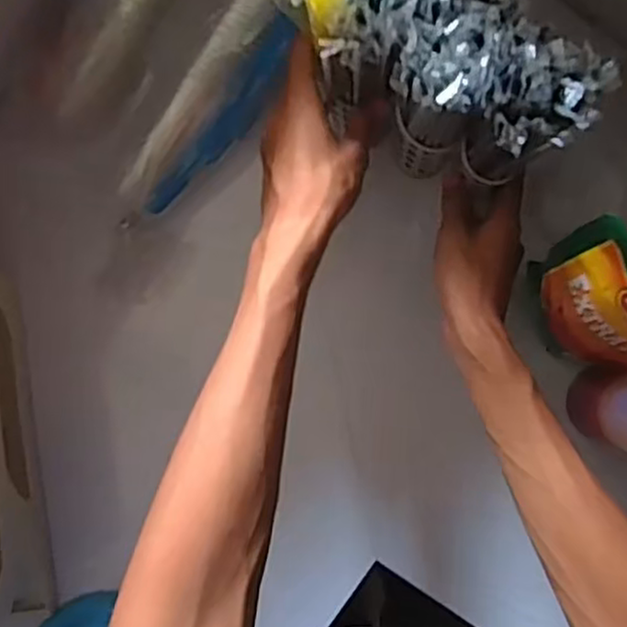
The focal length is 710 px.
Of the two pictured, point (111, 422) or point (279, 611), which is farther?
point (111, 422)

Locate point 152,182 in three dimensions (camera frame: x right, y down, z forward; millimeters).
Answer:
(-129, -104, 601)

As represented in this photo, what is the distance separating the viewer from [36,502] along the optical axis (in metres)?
0.631

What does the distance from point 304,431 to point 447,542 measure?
0.557 feet

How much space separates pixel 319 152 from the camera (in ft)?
1.519

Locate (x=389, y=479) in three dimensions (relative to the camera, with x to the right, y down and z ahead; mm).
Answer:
(71, 156, 644)

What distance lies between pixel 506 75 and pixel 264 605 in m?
0.485

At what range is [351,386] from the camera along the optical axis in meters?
0.648

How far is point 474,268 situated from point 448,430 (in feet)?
0.624

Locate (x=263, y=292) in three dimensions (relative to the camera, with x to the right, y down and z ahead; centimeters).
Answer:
(-2.9, -1.1, 42.5)

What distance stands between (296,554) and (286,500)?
0.167 ft

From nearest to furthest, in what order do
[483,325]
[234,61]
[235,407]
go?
[235,407] < [483,325] < [234,61]

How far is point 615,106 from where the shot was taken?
61.8 cm

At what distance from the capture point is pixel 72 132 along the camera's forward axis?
2.003ft

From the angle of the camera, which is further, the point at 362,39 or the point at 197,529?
the point at 362,39

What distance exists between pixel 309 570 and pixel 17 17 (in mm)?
527

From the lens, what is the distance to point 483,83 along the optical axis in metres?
0.420

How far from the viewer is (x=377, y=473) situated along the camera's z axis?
64.4 centimetres

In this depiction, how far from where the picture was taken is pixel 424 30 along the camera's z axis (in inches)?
16.82

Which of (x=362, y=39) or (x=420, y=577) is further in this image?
(x=420, y=577)

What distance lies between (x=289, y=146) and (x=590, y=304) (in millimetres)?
228

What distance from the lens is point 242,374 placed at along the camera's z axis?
1.331ft

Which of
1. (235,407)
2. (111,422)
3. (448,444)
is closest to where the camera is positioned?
(235,407)
